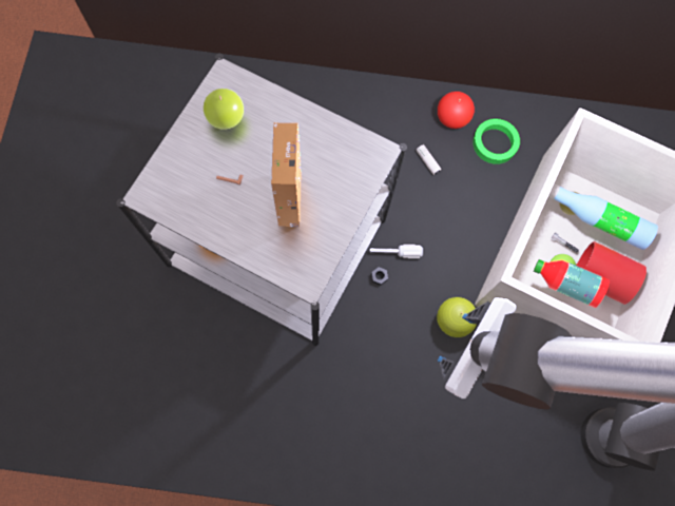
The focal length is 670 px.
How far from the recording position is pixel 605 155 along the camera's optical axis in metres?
1.403

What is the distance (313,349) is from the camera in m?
1.395

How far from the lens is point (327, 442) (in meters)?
1.342

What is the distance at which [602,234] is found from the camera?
1484 mm

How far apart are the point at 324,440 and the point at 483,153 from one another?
0.721m

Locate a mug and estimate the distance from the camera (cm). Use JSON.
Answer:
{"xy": [614, 270], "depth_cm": 135.4}

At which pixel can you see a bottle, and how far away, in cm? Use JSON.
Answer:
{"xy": [573, 280], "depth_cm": 132.4}

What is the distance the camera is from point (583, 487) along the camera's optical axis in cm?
133.1

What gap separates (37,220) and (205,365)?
49.5 cm

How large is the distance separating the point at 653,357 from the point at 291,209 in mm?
528

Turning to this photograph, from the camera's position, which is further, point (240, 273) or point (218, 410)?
point (218, 410)

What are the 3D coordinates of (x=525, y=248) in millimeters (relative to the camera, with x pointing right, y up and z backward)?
(416, 10, -1469)

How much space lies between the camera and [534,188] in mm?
1416

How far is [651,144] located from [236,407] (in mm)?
978

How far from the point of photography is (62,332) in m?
1.390

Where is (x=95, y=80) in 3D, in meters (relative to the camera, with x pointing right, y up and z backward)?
(-0.568, 0.404, -1.561)

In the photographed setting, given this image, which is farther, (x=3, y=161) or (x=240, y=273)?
(x=3, y=161)

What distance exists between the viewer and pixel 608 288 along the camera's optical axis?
53.87 inches

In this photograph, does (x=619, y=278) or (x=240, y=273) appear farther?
(x=619, y=278)
